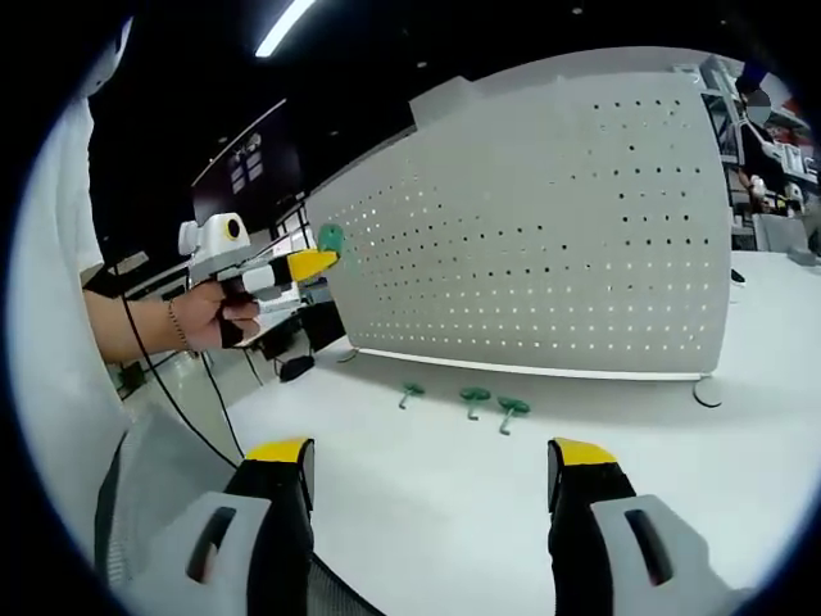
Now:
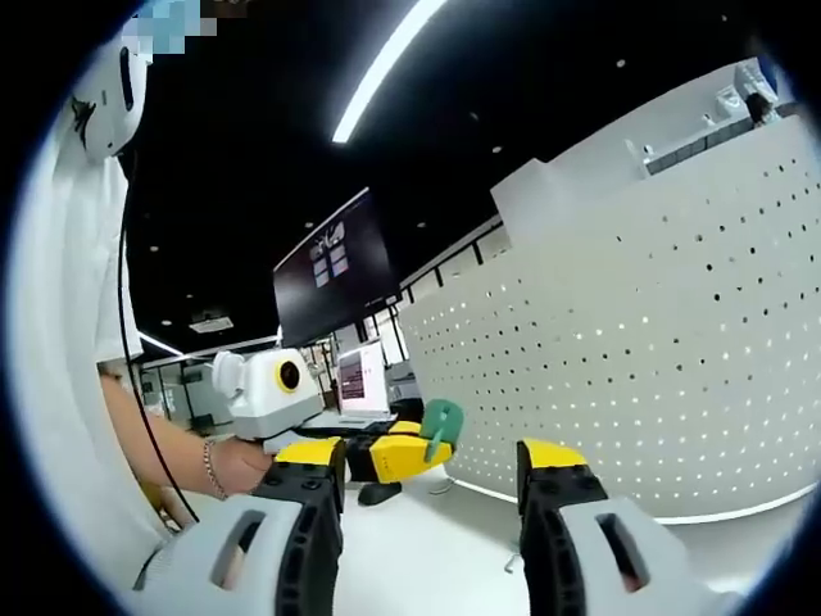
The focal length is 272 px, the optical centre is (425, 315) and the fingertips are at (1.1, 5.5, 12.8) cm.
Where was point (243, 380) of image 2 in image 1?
[200, 239]
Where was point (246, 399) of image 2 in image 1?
[205, 248]
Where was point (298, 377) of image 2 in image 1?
[238, 230]
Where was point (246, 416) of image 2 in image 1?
[205, 259]
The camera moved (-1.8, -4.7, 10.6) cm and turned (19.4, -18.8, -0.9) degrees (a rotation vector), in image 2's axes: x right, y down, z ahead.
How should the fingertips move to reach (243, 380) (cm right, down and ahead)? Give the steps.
Match in image 1: (200, 239)
Lens distortion: too large to triangulate
Estimated depth ≈ 17.0 cm
Right of the camera ≈ -14.1 cm
Down from the camera ≈ 5.0 cm
From the fingertips = (right, down, depth) - fingertips = (-14.1, 5.0, 17.0) - (1.1, 5.5, 12.8) = (-15.2, -0.5, 4.2) cm
Between the fingers? no
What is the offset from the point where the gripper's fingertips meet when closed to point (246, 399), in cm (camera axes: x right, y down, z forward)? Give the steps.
Match in image 1: (205, 248)
Lens distortion: too large to triangulate
Estimated depth ≈ 16.4 cm
Right of the camera ≈ -13.4 cm
Down from the camera ≈ 6.3 cm
From the fingertips = (right, down, depth) - fingertips = (-13.4, 6.3, 16.4) - (1.1, 5.5, 12.8) = (-14.5, 0.8, 3.6) cm
Between the fingers? no
